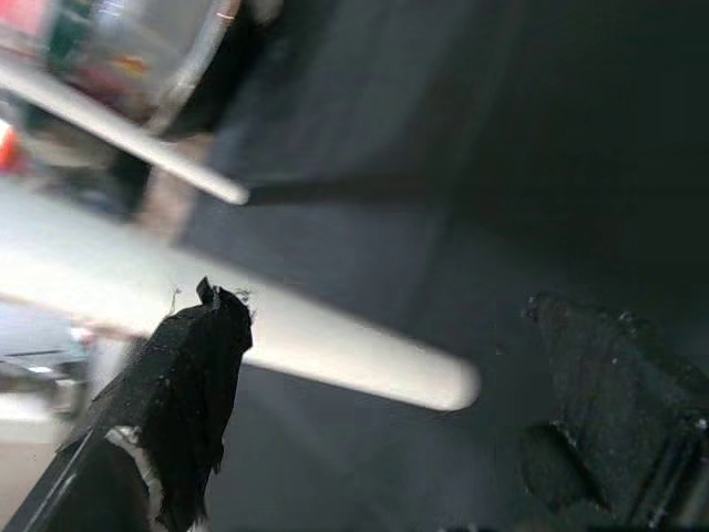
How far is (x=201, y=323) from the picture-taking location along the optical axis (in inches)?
3.10

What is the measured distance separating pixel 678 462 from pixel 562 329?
1.30 inches

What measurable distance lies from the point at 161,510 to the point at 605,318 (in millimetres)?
78

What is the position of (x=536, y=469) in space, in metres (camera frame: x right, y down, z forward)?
(0.035, 0.040, 0.087)

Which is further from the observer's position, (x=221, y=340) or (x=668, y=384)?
(x=221, y=340)

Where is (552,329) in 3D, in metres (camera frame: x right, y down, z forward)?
(0.041, 0.014, 0.095)

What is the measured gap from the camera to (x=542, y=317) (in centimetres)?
10.1

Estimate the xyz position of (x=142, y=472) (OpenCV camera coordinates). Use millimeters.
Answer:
(-29, 28, 61)

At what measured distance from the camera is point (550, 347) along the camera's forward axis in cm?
9.6

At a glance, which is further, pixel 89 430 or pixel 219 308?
pixel 219 308

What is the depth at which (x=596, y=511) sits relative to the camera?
73 mm

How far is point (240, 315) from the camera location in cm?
9.7

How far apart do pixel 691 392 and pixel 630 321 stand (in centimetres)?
1.7

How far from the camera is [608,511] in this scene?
7.2 centimetres

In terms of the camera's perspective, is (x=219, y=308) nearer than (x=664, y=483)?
No

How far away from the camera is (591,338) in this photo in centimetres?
8.0

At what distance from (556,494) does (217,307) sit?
71mm

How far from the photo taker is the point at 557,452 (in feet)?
0.28

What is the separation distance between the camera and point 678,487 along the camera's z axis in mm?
61
